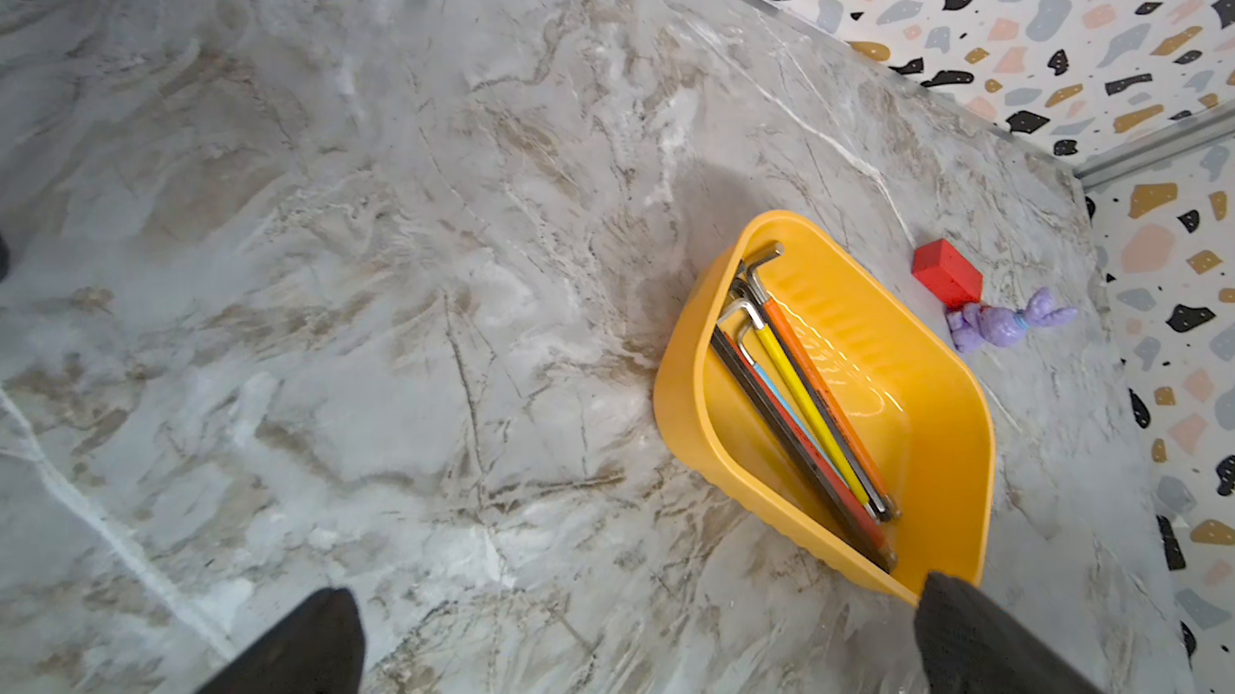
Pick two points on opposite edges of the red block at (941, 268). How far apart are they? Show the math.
True size: about 6.4 cm
Edges: (920, 247), (975, 301)
Size in pixels = sqrt((975 - 920)^2 + (301 - 247)^2) = 77 px
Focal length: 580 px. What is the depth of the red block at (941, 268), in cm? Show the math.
Depth = focal length * true size / size in pixels = 580 * 6.4 / 77 = 48.2 cm
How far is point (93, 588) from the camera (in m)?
0.22
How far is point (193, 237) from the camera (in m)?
0.26
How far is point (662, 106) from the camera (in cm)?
42.0
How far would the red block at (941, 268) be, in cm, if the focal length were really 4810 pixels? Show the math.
Depth = focal length * true size / size in pixels = 4810 * 6.4 / 77 = 399.8 cm
